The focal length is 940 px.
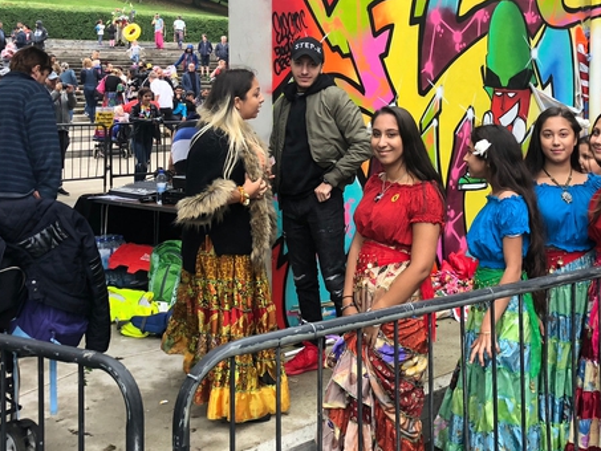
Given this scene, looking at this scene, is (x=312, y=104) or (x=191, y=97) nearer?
(x=312, y=104)

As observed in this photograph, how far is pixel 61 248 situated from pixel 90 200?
3360 millimetres

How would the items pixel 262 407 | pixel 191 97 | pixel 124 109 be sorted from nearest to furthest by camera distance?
pixel 262 407, pixel 124 109, pixel 191 97

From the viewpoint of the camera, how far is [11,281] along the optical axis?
173 inches

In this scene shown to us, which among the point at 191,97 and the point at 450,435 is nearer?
the point at 450,435

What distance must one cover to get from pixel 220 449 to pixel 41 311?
110cm

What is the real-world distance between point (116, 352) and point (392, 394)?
9.76ft

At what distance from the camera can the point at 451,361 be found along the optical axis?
6.31m

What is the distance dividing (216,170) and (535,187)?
1705mm

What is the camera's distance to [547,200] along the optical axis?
4.53 m

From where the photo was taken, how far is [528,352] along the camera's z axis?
4158 millimetres

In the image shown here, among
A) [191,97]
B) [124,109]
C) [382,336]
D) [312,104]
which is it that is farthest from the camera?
[191,97]

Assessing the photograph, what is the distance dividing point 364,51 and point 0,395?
4.16 metres

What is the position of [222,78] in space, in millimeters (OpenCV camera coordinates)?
(-425, -799, 5131)

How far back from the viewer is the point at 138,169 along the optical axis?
14.9 metres

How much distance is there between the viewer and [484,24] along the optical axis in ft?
27.1

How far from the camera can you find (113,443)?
4.75 m

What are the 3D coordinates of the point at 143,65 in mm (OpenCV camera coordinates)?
(-5879, -6016, 35594)

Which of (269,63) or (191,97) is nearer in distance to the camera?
(269,63)

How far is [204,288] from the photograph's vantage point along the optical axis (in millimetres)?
5158

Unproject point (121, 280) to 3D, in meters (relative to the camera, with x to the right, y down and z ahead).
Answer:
(-1.41, 0.43, 7.43)

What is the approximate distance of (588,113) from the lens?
9715 mm

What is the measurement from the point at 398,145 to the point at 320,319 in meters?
2.25
